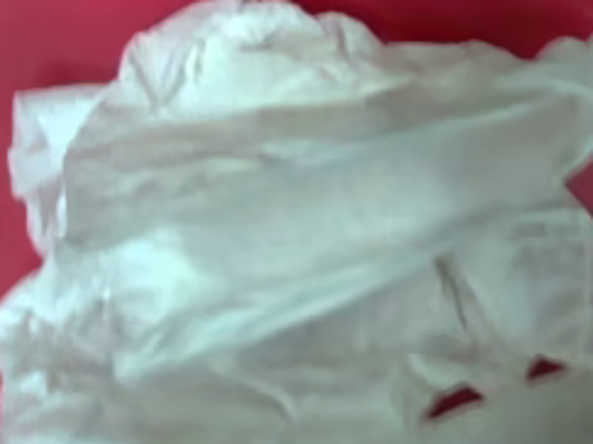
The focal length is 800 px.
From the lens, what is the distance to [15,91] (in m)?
0.127

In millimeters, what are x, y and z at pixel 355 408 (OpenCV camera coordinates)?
(9, 29, 120)

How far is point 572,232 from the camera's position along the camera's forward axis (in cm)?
12.1

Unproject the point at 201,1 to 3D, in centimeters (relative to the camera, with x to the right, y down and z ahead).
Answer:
(-1.3, -3.2, 12.1)

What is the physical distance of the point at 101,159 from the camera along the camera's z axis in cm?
11.9

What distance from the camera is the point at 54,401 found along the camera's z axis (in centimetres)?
11.9

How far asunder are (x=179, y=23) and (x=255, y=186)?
0.086 feet

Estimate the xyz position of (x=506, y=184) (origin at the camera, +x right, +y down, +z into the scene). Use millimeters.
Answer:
(31, -6, 115)

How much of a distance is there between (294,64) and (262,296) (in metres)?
0.034

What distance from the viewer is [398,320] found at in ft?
0.394

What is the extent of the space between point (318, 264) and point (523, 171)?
3.3cm

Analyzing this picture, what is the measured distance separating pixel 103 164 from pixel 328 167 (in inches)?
1.26

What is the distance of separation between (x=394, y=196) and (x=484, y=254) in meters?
0.018

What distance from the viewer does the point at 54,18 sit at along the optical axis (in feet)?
0.412

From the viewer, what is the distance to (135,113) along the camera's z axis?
120 mm

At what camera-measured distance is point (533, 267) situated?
12.1 cm

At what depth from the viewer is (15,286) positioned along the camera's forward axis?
13.6 centimetres
